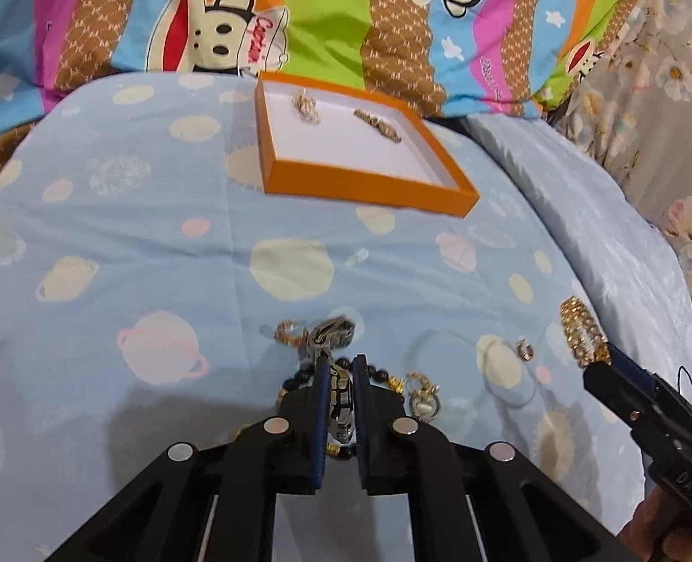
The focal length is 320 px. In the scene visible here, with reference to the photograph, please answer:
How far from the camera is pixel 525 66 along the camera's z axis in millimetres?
589

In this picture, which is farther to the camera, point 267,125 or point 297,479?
point 267,125

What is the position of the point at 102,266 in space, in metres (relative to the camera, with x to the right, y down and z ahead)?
(-0.145, -0.009, 0.146)

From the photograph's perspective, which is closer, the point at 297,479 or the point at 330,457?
the point at 297,479

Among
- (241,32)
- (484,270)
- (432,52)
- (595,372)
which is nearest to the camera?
(595,372)

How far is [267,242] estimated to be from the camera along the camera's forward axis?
20.0 centimetres

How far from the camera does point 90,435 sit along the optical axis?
0.099 m

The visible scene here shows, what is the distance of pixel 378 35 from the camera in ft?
1.355

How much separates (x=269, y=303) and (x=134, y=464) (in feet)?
0.381

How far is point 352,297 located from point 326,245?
0.139 ft

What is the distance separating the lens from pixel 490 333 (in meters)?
0.226

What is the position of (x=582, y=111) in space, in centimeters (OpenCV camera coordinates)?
(90.9, -65.0, 81.9)

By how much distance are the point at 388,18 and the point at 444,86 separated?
16.0 cm

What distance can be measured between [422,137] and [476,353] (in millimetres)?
278

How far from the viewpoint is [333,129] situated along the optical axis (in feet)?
1.054

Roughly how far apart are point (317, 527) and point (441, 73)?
649 millimetres

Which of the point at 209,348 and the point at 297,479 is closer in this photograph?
the point at 297,479

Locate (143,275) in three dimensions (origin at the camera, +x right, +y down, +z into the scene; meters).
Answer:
(-0.116, -0.003, 0.155)

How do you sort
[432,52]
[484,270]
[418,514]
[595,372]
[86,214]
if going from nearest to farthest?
[418,514], [595,372], [86,214], [484,270], [432,52]

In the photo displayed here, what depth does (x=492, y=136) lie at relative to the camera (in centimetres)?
46.2

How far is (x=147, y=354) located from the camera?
0.134 metres

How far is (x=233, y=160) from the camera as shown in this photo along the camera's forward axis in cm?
23.5

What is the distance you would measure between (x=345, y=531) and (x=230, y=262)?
0.536 ft
